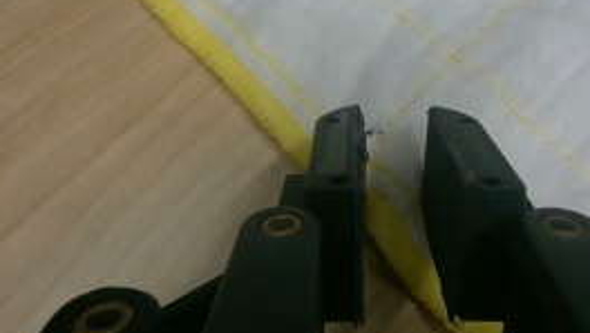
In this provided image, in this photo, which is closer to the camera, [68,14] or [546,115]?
[546,115]

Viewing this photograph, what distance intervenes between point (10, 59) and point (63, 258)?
0.058 meters

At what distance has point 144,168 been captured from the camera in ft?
0.391

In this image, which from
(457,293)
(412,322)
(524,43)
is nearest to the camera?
(457,293)

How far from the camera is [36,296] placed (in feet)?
0.364

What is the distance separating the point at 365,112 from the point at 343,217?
38 millimetres

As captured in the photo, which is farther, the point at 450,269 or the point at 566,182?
the point at 566,182

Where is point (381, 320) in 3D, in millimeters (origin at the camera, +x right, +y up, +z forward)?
(18, -32, 102)

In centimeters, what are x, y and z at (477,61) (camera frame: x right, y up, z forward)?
(4.8, 2.7, 12.1)

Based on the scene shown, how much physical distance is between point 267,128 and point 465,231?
61 millimetres

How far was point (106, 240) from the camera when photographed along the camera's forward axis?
114mm

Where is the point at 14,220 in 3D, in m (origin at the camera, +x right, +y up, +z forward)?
(-0.063, -0.012, 0.118)

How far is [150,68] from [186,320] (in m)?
0.080

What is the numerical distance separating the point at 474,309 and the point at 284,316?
3.8 centimetres

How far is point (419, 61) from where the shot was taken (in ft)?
0.403

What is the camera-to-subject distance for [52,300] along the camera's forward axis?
110mm

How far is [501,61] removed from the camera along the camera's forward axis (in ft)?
0.395

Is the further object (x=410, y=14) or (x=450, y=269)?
(x=410, y=14)

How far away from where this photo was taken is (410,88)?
0.390 ft

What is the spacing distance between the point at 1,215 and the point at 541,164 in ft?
0.412

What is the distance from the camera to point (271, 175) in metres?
0.115

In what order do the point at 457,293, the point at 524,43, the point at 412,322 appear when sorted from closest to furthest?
1. the point at 457,293
2. the point at 412,322
3. the point at 524,43

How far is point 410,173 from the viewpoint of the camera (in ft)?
0.323
